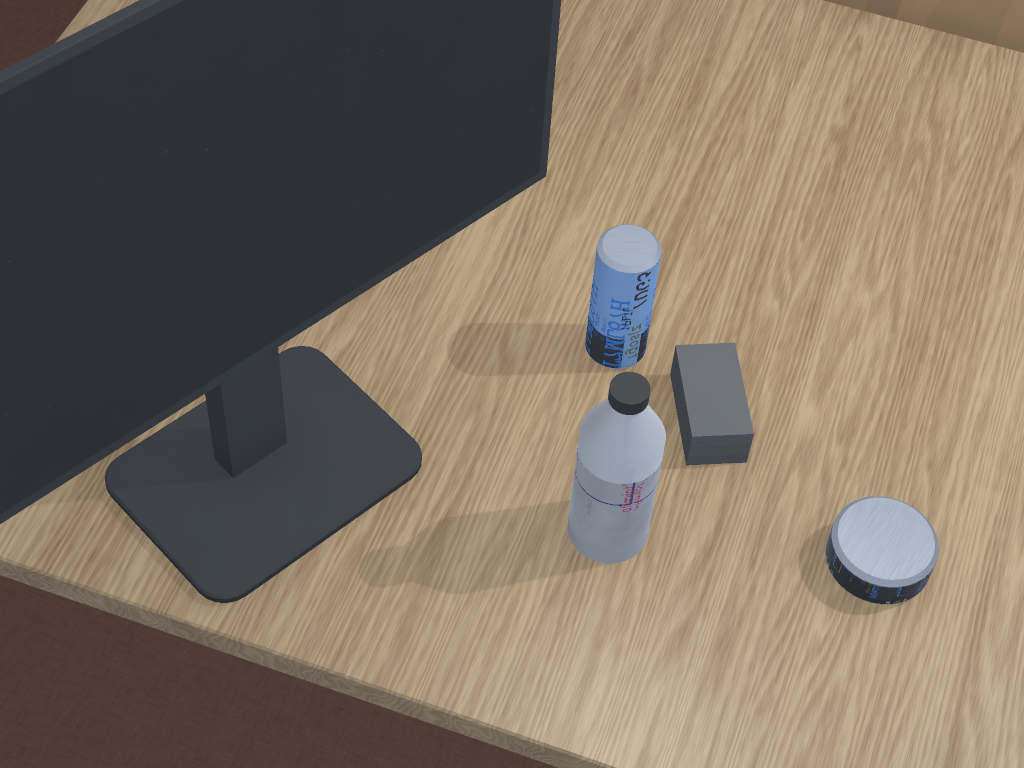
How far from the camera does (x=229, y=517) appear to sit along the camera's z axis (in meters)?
1.436

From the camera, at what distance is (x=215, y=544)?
142.0 cm

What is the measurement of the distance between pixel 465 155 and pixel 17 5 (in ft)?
6.137

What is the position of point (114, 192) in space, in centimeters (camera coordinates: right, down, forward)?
(-24.8, -11.9, 112.3)

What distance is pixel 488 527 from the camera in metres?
1.453

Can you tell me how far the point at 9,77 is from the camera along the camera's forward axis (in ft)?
3.287

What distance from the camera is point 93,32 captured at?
1.026m

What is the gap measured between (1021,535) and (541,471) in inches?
15.58

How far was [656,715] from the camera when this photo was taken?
53.44 inches

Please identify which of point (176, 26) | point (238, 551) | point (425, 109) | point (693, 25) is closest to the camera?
point (176, 26)

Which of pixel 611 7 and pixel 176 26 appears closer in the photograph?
pixel 176 26

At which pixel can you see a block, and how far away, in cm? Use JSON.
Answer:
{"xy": [711, 404], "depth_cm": 148.8}

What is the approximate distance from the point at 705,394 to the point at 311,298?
0.349 metres

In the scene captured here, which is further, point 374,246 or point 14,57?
point 14,57

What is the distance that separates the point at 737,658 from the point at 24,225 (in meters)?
0.638

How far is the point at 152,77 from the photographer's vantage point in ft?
3.549

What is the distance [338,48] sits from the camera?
1189 millimetres

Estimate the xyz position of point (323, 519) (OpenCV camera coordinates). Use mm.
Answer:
(-151, 108, 1439)
